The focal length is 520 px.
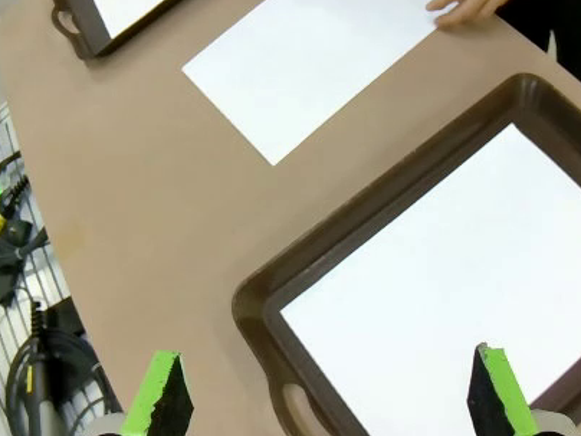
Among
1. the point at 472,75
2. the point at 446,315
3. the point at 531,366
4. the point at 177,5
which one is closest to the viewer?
the point at 531,366

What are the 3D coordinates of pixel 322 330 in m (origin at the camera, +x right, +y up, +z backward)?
(0.029, -0.104, -0.474)

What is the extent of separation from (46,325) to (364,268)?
0.527 meters

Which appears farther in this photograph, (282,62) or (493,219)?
(282,62)

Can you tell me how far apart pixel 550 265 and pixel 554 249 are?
0.053 feet

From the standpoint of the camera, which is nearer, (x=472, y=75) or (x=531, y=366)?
(x=531, y=366)

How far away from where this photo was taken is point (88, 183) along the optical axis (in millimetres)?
634

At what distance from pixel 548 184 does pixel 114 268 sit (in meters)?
0.475

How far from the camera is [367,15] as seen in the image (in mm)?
599

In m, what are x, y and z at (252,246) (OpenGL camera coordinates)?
(-0.039, -0.030, -0.534)

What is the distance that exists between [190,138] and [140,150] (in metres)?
0.072

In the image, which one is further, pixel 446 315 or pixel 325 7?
pixel 325 7

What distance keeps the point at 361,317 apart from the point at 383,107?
0.747ft

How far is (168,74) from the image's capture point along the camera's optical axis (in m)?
0.659

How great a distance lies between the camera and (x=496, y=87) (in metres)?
0.480

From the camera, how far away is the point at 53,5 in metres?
0.823

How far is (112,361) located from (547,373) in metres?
0.440

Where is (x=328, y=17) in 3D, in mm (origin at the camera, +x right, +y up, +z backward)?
(45, 249, -614)

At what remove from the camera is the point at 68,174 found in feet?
2.139

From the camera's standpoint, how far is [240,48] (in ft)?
2.090

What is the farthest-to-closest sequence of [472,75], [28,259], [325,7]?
[28,259]
[325,7]
[472,75]

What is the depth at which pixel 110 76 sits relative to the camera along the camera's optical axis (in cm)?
69.5

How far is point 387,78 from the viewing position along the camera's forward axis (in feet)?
1.828
